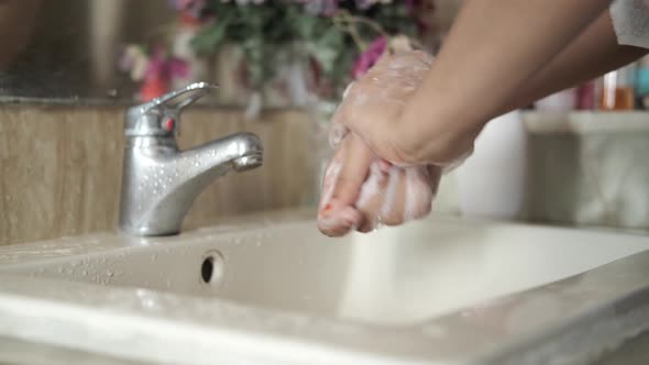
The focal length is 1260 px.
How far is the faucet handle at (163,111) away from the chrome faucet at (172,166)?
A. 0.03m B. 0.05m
B
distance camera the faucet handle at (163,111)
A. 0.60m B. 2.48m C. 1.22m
C
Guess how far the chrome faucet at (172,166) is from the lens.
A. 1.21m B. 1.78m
A
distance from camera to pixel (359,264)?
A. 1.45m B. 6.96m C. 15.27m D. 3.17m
A
